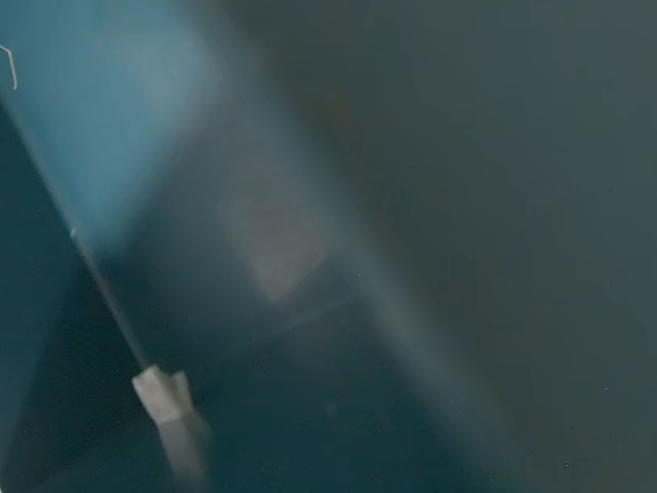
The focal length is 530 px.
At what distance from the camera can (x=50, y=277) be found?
0.172 metres

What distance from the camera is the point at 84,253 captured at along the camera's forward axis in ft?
0.589

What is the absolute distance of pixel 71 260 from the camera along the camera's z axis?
0.177 m

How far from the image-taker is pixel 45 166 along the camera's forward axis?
17.7cm

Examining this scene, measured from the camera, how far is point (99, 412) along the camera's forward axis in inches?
6.67

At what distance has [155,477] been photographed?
15.7 centimetres
